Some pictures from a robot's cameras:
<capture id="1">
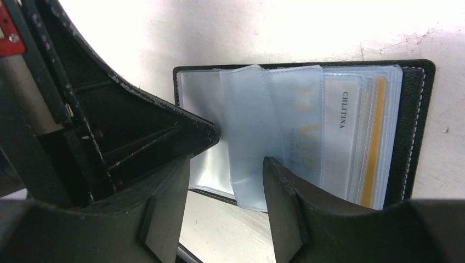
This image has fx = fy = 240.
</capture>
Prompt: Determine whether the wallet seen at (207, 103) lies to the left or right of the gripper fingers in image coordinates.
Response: Left.

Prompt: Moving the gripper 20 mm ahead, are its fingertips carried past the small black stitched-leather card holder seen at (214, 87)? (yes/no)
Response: No.

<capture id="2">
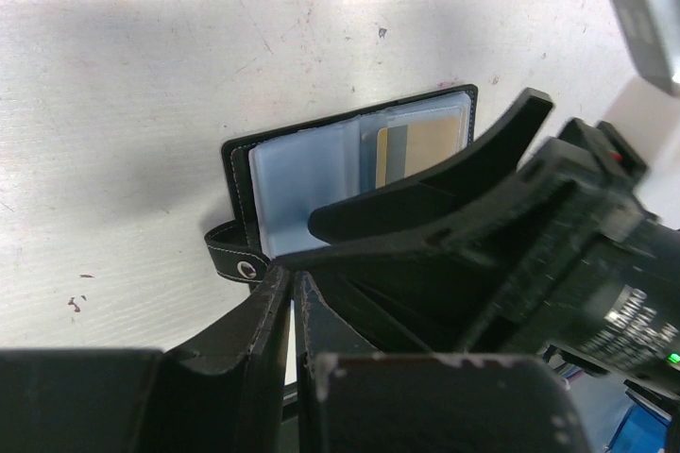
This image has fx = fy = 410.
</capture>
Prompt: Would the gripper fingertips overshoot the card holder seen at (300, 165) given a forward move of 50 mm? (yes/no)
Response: No.

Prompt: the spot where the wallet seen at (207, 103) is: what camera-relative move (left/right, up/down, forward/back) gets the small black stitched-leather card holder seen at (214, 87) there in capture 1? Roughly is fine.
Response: 5 mm left, 10 mm down, 7 mm forward.

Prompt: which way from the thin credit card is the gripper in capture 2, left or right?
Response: Left.

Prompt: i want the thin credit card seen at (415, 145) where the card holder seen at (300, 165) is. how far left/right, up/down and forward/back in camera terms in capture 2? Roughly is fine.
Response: 64 mm left, 15 mm down, 22 mm back.

